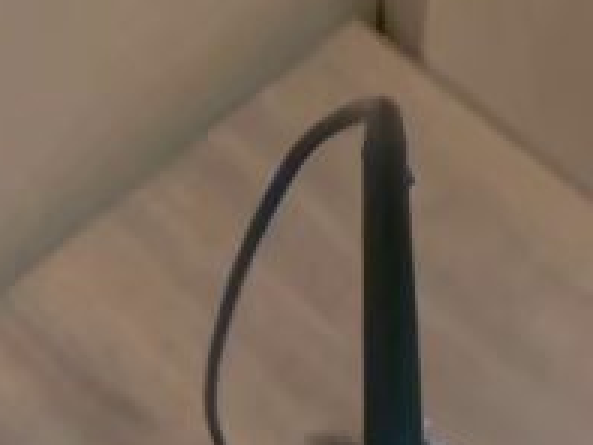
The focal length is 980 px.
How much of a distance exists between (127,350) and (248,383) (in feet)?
0.215

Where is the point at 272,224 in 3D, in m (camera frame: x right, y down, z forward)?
(-0.012, 0.000, 0.558)

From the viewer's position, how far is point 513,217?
55.1 centimetres

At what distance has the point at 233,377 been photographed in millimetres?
514

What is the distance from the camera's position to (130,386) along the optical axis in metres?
0.513

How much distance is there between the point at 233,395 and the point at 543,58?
23.8cm

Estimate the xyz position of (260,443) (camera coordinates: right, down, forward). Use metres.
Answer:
(-0.016, 0.108, 0.496)

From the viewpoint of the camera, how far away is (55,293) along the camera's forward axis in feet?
1.774

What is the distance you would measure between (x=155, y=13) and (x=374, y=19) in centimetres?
17.9

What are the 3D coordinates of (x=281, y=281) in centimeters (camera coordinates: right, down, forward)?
(-0.7, 3.1, 53.9)

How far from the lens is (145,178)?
598mm

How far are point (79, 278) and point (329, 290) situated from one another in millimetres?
134

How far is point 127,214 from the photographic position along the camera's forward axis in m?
0.561

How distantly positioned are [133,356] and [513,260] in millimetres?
209

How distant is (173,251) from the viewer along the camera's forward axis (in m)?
0.550

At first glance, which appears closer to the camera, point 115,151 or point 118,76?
point 118,76

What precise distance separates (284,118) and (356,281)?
4.54 inches

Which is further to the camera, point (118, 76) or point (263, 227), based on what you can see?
point (263, 227)

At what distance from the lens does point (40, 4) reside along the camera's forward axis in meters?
0.443

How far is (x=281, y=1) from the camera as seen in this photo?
1.886 feet
